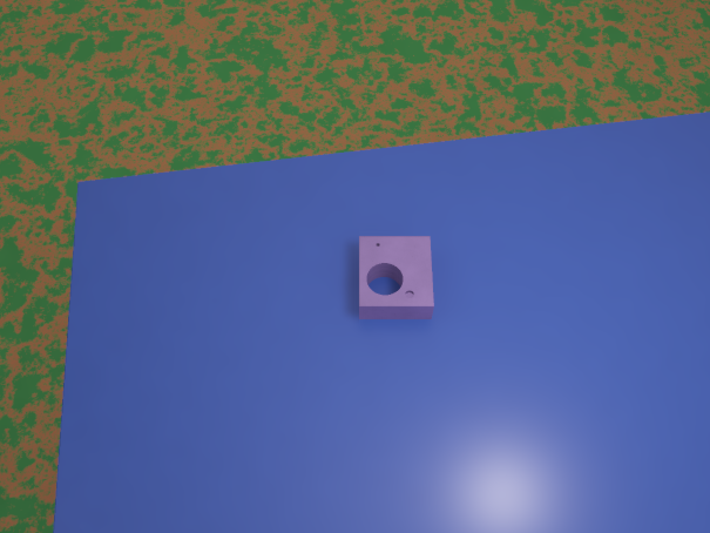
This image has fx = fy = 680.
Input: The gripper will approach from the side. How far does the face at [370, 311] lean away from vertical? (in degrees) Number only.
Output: 2
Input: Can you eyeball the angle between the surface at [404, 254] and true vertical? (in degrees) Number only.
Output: 90
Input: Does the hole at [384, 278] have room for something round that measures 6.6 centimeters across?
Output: No
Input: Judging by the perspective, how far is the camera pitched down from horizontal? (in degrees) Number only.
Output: 60
